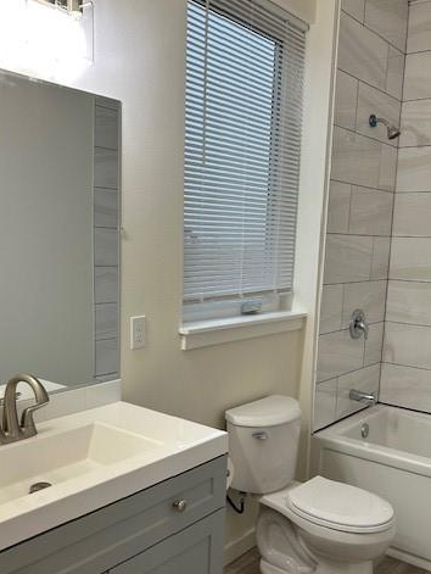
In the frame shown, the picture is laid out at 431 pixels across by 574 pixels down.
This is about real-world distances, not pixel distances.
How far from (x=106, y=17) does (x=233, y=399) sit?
5.06 feet

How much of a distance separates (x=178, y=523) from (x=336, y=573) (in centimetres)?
102

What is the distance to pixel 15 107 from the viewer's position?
5.61ft

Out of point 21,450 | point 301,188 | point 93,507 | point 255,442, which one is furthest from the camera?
point 301,188

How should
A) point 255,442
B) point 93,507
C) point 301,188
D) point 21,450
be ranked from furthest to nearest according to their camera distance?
point 301,188 > point 255,442 > point 21,450 > point 93,507

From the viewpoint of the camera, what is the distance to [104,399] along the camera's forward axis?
2.00m

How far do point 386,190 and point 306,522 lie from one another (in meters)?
1.92

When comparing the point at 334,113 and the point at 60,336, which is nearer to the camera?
the point at 60,336

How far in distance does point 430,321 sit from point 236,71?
177 centimetres

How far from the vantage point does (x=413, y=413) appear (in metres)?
3.37

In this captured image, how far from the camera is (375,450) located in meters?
2.80

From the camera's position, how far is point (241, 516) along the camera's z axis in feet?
8.96

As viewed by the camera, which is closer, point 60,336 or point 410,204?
point 60,336

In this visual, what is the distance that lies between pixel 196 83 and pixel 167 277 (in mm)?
748

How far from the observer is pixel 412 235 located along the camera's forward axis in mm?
3398

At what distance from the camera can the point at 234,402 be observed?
2587 mm

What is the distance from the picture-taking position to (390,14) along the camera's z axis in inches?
126

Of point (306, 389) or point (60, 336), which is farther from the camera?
point (306, 389)

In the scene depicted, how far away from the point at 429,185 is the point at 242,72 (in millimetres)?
1364

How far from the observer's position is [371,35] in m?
3.06

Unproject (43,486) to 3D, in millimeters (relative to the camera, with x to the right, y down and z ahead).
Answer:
(-470, 544, 1600)

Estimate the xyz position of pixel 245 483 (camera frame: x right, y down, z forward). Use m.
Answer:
(0.13, 0.82, 2.45)

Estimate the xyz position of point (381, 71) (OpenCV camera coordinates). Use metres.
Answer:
(0.87, -1.13, 3.18)
